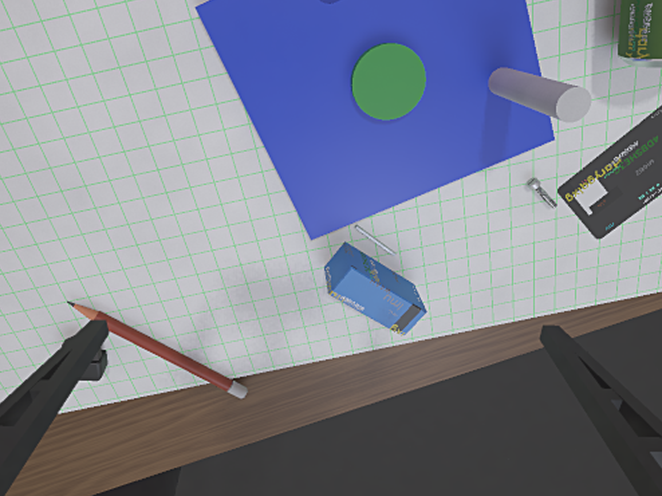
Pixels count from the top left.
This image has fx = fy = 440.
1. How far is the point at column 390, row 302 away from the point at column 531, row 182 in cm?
11.6 cm
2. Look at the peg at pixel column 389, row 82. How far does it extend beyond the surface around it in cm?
0.7 cm
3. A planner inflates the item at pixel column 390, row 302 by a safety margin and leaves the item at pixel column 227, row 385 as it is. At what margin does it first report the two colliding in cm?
11.7 cm
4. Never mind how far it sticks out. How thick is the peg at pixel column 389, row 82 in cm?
4.0 cm
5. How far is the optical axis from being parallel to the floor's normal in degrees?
30 degrees
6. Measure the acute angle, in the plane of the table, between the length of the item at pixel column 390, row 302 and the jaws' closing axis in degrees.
36 degrees
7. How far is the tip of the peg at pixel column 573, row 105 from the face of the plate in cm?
6.8 cm
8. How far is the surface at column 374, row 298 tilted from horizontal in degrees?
0 degrees
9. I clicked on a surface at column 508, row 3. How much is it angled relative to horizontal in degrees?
0 degrees
